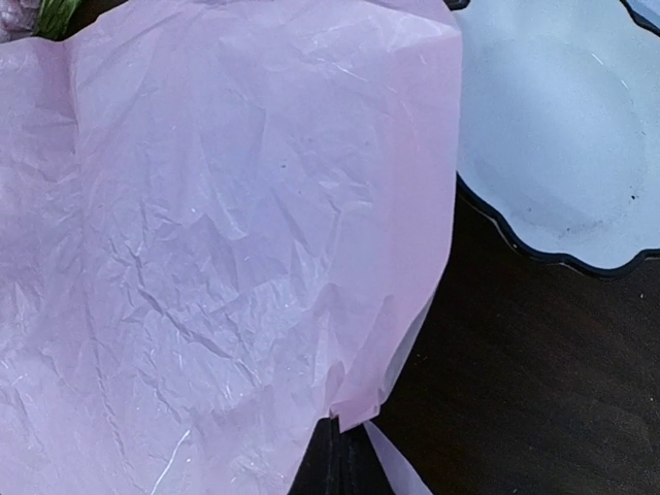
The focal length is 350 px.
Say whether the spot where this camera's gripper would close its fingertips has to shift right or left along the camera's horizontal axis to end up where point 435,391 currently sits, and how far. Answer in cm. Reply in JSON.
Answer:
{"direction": "right", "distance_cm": 4.6}

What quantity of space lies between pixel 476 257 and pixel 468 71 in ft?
0.297

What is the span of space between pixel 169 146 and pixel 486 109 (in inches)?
6.90

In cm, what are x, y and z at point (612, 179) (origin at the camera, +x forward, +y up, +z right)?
(12.8, 3.1, 13.1)

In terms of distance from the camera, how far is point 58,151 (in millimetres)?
209

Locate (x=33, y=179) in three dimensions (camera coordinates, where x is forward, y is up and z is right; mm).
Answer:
(209, 54, -247)

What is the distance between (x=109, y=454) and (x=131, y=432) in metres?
0.042

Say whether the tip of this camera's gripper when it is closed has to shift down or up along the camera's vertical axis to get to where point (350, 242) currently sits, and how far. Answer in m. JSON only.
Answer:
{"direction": "up", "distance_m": 0.056}

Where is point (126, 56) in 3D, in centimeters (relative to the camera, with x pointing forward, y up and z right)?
(20.0, 14.0, -15.4)

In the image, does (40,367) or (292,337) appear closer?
(292,337)

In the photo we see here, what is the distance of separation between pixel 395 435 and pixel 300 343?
0.220 feet

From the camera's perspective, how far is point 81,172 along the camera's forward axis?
20.4cm

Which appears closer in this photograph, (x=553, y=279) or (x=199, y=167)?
(x=553, y=279)

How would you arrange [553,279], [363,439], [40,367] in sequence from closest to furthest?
[363,439] → [553,279] → [40,367]

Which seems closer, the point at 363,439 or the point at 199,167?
the point at 363,439

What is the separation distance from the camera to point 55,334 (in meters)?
0.203

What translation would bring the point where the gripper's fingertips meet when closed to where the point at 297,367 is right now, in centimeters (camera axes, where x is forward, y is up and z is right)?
(6.5, -0.3, -1.9)

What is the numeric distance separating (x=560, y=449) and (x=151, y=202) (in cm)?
26.6

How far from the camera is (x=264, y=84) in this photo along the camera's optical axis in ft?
0.564

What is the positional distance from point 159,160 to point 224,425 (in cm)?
15.6

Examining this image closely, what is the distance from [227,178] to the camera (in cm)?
17.4

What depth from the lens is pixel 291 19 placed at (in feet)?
0.554

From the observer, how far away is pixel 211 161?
0.582 feet

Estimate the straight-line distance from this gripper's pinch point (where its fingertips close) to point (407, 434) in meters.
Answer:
0.080

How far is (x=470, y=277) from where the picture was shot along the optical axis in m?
0.152

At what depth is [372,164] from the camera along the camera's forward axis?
15.4 cm

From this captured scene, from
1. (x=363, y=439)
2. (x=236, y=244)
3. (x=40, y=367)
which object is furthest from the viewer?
(x=40, y=367)
